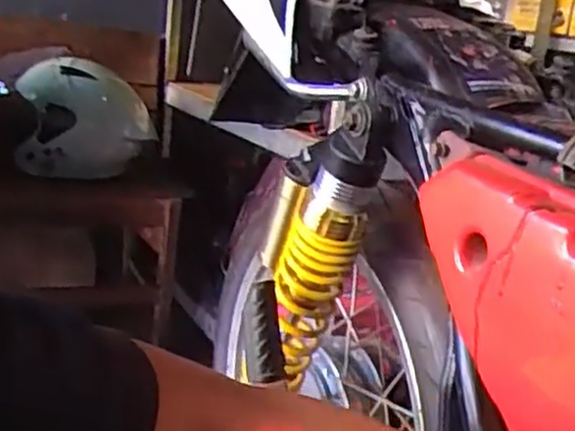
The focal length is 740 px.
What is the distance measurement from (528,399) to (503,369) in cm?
2.2

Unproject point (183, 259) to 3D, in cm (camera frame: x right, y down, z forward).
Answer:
(-28.2, 11.9, 203.9)

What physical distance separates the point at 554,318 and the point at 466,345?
7.9 centimetres

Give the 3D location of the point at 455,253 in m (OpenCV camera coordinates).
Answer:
(0.105, 0.024, 0.463)

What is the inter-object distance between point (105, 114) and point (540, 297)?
1.256 m

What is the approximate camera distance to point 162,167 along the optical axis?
1939mm

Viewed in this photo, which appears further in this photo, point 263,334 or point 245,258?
point 245,258

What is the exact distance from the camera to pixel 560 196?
0.431 metres

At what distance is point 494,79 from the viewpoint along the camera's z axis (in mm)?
597

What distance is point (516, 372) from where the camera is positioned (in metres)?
0.436

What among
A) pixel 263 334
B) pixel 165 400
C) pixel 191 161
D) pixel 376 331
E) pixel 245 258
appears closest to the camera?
pixel 165 400

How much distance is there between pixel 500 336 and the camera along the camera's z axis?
0.440 m

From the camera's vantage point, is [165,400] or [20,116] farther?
[20,116]

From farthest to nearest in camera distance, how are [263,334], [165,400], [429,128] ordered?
[263,334], [429,128], [165,400]

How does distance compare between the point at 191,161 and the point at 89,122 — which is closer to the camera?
the point at 89,122

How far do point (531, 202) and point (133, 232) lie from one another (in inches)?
49.32

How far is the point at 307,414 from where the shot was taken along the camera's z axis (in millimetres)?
339

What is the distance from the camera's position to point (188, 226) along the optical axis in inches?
78.15

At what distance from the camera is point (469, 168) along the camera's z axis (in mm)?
474

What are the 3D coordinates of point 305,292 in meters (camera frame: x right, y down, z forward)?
(0.016, 0.068, 0.658)

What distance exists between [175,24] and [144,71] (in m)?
0.139

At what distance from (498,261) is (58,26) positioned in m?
1.471

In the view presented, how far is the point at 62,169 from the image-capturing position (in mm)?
1546
